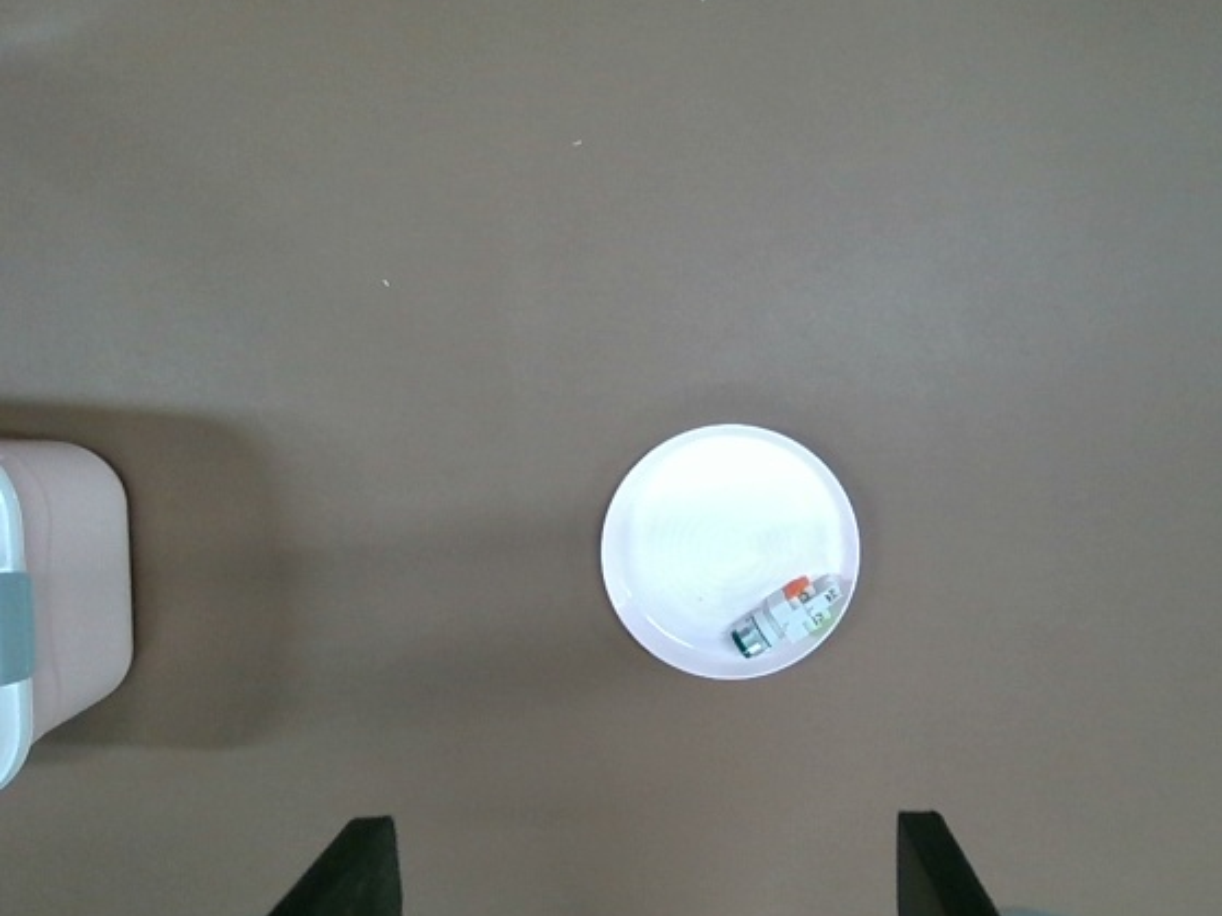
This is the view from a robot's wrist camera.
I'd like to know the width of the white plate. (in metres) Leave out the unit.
0.187
